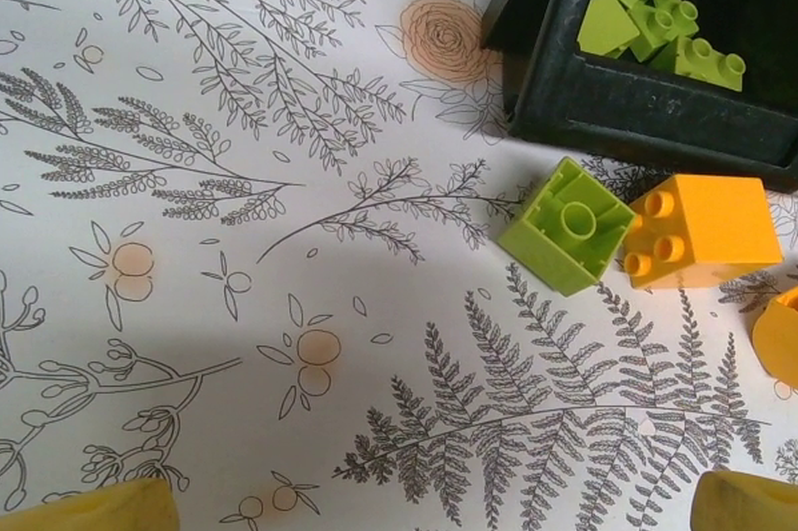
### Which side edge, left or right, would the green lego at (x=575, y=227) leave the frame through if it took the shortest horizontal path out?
right

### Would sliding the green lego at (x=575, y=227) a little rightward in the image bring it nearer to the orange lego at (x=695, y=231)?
yes

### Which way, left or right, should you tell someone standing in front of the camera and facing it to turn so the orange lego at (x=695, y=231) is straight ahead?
left

